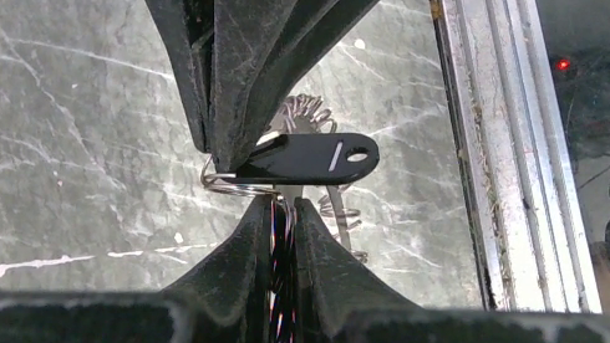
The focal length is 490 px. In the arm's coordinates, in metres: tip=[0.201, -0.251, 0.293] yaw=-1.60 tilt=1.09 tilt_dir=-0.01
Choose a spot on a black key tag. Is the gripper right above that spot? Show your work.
Black key tag: at (310, 160)
Where the gripper would land: (308, 239)
Error right in the image ≈ 0.006 m
Error up in the image ≈ 0.011 m
Image right, in the arm's axes = (cos(yaw), sin(yaw)) = (cos(-1.60), sin(-1.60)) = (-0.029, -1.000)
Image up, in the arm's axes = (-sin(yaw), cos(yaw)) = (1.000, -0.029)
Move = error right × image right + error up × image up = 0.006 × (-0.029, -1.000) + 0.011 × (1.000, -0.029) = (0.011, -0.006) m
Goal = tip + move = (0.201, -0.251) + (0.011, -0.006) = (0.212, -0.257) m
Length of the move = √(0.011² + (-0.006)²) = 0.013 m
Lined up (within 0.02 m)? 0.013 < 0.02, so yes
